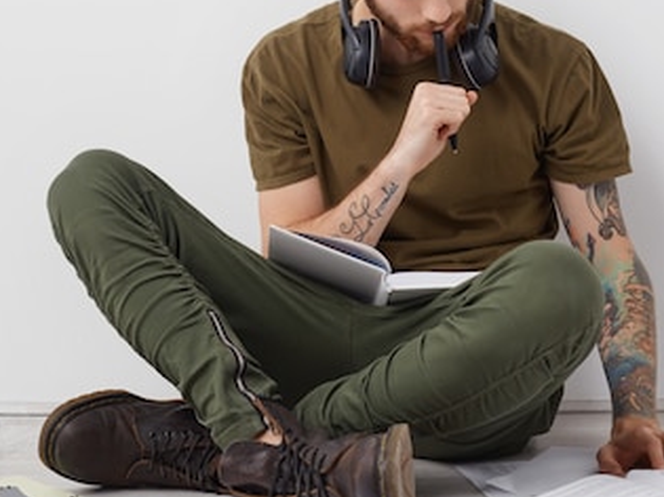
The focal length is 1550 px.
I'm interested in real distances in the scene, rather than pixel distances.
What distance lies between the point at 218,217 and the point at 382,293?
707 mm

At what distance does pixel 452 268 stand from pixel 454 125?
0.29m

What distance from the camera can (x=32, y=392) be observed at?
9.24 ft

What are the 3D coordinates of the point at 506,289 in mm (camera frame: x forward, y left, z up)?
(1921, -216, -51)

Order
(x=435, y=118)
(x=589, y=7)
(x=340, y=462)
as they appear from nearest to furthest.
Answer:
(x=340, y=462) → (x=435, y=118) → (x=589, y=7)

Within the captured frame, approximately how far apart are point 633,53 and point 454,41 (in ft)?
1.68

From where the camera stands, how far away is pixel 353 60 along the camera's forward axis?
2.28 m

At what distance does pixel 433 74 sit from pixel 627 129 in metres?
0.51

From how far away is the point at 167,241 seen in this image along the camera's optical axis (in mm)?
2179

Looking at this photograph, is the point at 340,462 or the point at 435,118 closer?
the point at 340,462

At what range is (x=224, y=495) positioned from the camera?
212 cm

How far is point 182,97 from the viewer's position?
2761 mm

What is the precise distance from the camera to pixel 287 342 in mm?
2197

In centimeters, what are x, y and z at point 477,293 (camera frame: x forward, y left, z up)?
(199, -19, -6)

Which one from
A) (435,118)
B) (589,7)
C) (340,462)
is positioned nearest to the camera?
(340,462)

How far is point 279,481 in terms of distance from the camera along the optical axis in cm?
187

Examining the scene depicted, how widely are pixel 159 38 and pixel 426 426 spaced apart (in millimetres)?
1058

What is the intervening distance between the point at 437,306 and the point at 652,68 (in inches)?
31.4

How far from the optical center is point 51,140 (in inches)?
110

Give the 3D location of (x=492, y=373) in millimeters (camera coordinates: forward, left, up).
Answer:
(1937, -199, -156)

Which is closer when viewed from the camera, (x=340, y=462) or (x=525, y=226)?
(x=340, y=462)

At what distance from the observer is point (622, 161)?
238cm

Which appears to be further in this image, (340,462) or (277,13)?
(277,13)
